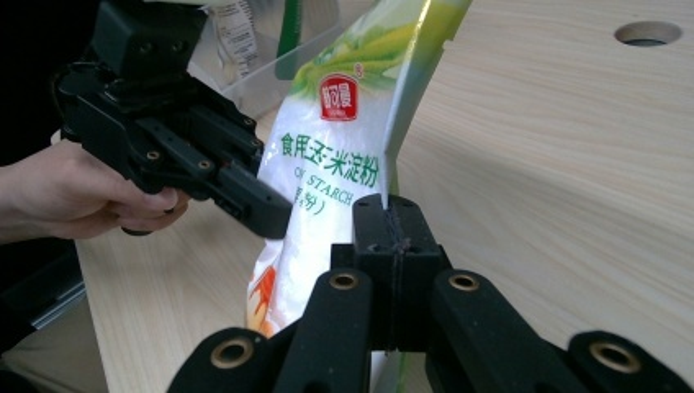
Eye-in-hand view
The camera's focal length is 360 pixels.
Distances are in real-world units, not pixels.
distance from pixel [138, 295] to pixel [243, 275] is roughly 8.8 centimeters
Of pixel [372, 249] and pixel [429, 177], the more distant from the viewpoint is pixel [429, 177].
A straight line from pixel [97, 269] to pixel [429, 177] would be 29.1 centimeters long.
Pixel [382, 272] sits 7.5 centimeters from the camera.
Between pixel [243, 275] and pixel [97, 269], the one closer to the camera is pixel [243, 275].
